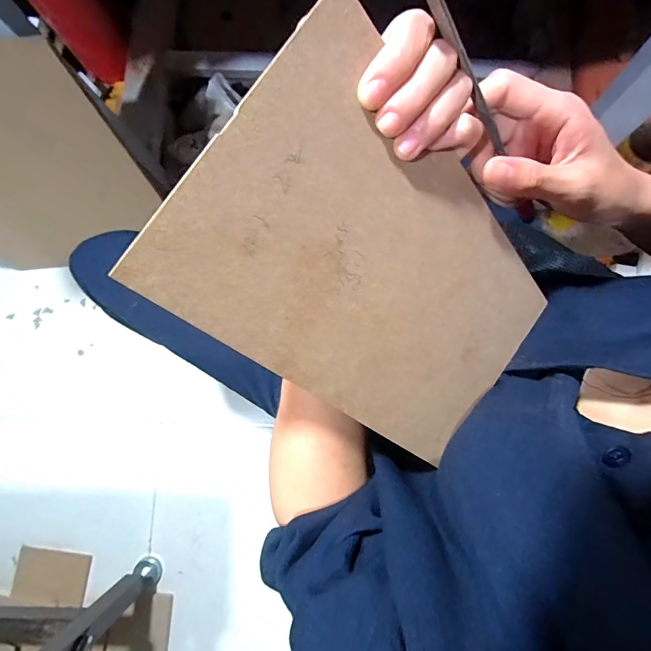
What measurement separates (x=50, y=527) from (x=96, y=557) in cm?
13.9

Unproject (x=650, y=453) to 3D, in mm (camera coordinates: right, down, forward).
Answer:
(141, 55, 165)

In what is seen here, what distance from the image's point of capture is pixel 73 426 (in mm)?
963

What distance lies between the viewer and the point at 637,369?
0.181m

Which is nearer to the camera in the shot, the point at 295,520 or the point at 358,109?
the point at 358,109

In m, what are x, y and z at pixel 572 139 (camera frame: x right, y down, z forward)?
(0.144, -0.109, 0.223)

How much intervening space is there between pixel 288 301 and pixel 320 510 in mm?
161

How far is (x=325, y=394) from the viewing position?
221mm

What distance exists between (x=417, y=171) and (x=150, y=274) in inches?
5.54

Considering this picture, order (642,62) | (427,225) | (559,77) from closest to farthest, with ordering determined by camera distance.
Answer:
(427,225) → (642,62) → (559,77)

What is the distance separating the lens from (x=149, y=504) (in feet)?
3.141

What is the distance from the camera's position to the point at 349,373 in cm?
22.6

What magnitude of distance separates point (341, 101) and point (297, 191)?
0.146 ft

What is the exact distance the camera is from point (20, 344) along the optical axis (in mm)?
1028

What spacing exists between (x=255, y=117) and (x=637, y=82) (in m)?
0.708

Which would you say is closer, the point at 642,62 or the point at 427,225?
the point at 427,225

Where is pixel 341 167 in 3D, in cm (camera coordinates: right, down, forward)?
(0.8, -7.5, 18.6)

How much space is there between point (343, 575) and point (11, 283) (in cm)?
116.6

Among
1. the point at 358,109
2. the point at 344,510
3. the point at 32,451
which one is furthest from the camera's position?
the point at 32,451

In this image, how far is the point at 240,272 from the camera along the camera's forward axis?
179 millimetres

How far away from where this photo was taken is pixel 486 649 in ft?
0.503

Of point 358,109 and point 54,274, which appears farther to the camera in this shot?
point 54,274

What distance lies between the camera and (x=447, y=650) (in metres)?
0.160
